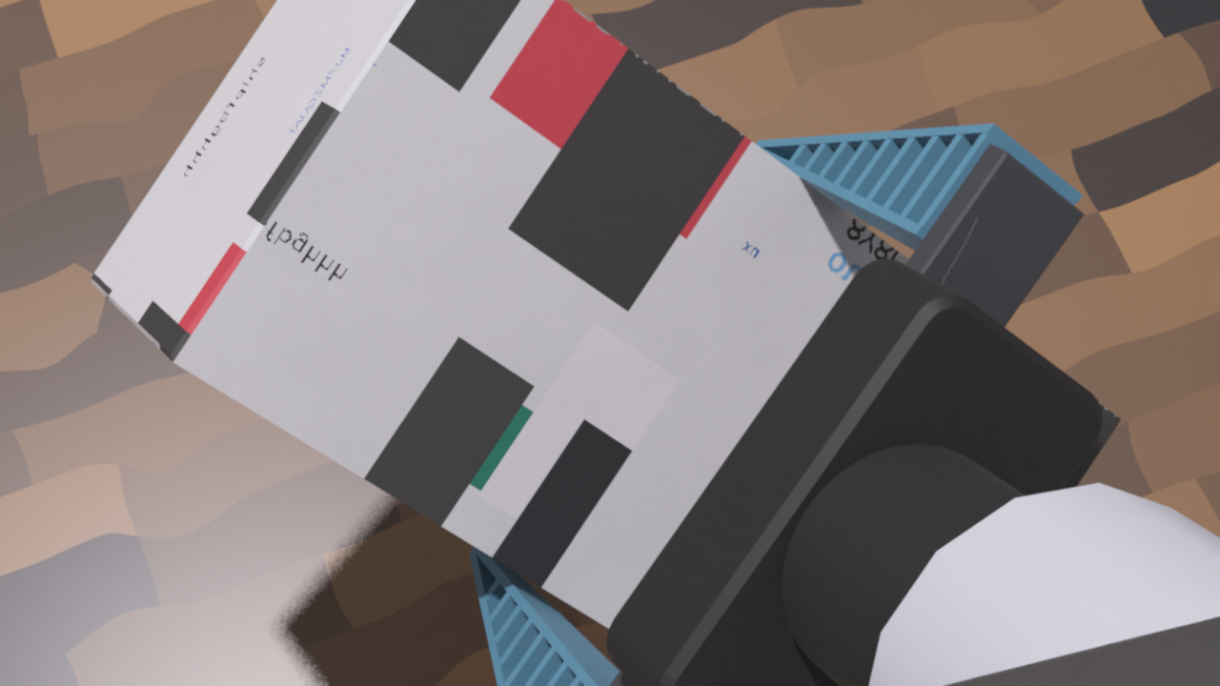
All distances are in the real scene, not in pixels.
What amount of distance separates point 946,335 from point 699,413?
0.297ft

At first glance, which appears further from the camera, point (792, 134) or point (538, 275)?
point (792, 134)

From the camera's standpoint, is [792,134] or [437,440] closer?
[437,440]

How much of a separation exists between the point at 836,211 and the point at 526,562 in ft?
0.283

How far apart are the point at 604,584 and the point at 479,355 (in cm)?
5.3

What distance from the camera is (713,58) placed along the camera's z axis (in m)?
0.695

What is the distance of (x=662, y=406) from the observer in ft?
1.649

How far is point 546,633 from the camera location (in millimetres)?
482

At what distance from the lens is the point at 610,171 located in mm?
486

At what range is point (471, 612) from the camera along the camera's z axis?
643 mm

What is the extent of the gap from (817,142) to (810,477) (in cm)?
9.9

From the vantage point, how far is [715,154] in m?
0.494

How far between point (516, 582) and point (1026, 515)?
0.514 feet

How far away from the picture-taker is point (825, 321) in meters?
0.441

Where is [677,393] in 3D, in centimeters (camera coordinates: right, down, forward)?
(1.2, 0.9, 50.3)

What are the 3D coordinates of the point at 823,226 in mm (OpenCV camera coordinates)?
(39, -22, 507)

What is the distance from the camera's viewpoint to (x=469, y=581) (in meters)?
0.646

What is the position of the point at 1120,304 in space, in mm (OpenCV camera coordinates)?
(125, -9, 670)

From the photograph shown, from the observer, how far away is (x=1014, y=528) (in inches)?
14.62

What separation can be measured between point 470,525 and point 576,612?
154 millimetres

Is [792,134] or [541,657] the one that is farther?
[792,134]
